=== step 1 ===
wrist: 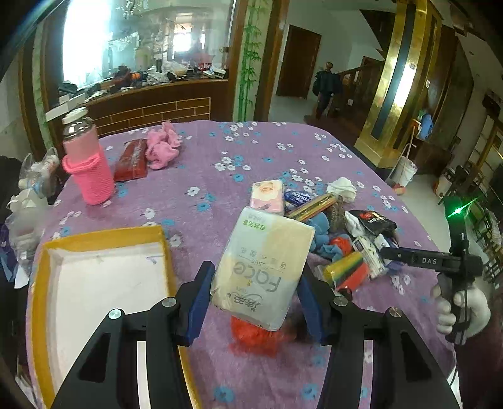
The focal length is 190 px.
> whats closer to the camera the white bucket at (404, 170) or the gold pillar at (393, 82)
the gold pillar
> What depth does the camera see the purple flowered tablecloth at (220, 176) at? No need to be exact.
36 centimetres
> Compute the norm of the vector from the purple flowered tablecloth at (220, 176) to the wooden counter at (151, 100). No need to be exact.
81 centimetres
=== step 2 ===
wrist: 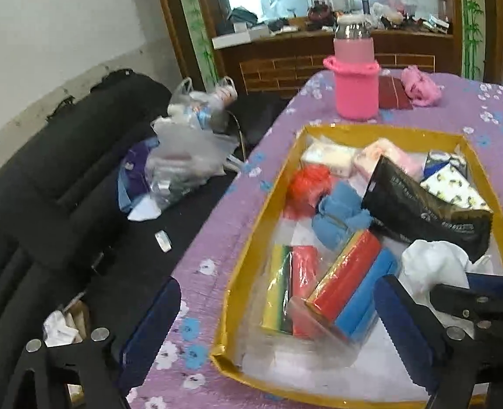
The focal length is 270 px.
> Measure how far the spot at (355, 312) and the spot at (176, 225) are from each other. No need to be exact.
74 centimetres
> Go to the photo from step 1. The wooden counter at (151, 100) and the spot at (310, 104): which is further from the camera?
the spot at (310, 104)
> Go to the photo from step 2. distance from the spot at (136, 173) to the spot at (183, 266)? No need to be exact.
78 centimetres
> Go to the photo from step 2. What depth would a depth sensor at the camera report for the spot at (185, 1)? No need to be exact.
116 centimetres
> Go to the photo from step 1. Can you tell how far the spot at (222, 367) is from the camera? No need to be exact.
16 centimetres
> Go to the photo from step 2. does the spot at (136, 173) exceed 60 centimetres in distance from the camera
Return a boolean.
true
